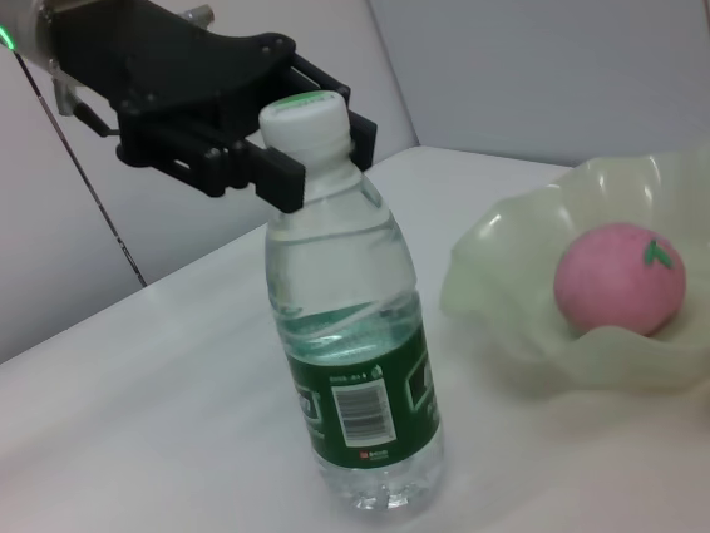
Who's farther from the camera here, the plate or the bottle?
plate

Would you mind estimating how wide the bottle is? (Unit: centimetres) Digits only.
6.0

What distance separates the plate at (511, 302) from the peach at (617, 276)? (Unit: centimetres) Digits only.
7.9

Estimate, in the real 3D scene, the distance from the bottle at (353, 327) to the cap at (301, 114). (Unit: centimetres) Digits only.
8.6

Nearer to camera: the cap, or the peach?
cap

